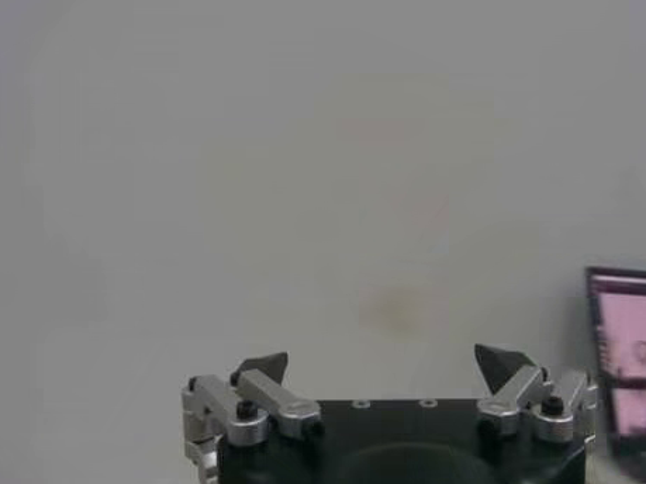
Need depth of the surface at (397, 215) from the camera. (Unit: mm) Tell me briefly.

Close to 686 mm.

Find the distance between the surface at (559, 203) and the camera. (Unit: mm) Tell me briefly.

I'd say 694 mm.

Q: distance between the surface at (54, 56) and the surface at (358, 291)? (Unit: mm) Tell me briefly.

They're about 544 mm apart.

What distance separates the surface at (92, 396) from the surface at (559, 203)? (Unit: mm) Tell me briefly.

It's about 736 mm.

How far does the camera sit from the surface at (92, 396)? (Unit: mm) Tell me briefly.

I'd estimate 654 mm.

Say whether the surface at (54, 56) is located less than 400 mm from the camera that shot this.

no

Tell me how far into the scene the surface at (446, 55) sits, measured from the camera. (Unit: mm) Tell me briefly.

Close to 702 mm.

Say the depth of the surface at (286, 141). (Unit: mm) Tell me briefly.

Close to 689 mm.

